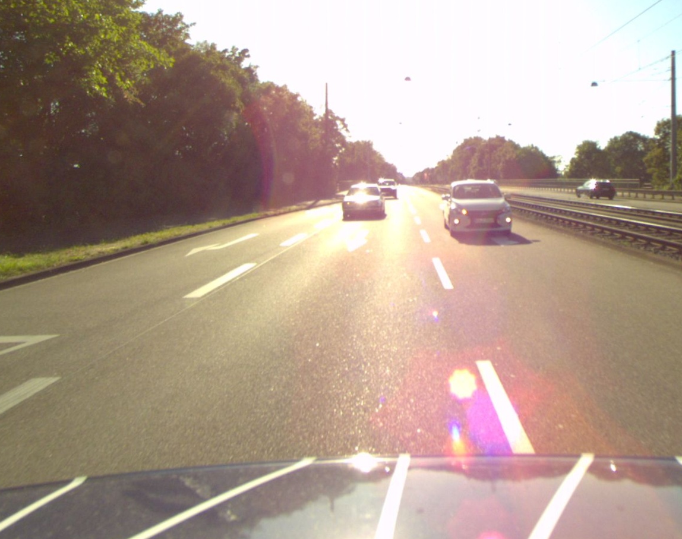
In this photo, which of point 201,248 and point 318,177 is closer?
point 201,248

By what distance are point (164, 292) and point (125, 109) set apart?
1390 cm

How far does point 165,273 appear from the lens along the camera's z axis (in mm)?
11181

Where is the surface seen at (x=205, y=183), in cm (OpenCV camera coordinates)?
(-701, -464, 2921)

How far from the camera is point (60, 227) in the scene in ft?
64.3

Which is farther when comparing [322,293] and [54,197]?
[54,197]

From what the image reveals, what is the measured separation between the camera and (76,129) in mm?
20380

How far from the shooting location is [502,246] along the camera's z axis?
40.9ft

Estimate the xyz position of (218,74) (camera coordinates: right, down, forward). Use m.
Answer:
(-7.18, -11.63, 31.84)

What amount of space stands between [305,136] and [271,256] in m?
35.2

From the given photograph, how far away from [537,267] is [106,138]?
744 inches

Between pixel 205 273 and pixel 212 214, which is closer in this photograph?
pixel 205 273

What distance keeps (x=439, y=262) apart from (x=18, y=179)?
14716 mm

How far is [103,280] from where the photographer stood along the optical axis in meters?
10.6

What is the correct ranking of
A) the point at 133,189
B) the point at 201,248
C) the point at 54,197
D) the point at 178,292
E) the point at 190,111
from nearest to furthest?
the point at 178,292
the point at 201,248
the point at 54,197
the point at 133,189
the point at 190,111

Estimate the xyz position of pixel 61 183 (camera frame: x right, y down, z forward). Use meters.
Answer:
(-10.49, -3.42, 21.74)

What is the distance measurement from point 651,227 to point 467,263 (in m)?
7.18

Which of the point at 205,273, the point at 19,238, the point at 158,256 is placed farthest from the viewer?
the point at 19,238

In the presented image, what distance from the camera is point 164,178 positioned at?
2480 cm

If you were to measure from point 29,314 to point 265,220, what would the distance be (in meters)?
15.9

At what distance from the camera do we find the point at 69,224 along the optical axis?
788 inches

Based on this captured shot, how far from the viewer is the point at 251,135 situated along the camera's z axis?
112ft

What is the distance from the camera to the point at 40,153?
67.8 feet
